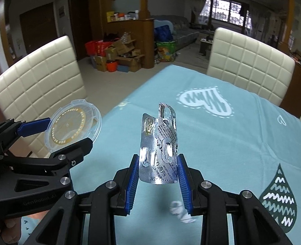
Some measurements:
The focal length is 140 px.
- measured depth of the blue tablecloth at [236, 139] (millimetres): 276
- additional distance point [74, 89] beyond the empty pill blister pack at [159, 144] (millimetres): 430
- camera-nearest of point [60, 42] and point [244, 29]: point [60, 42]
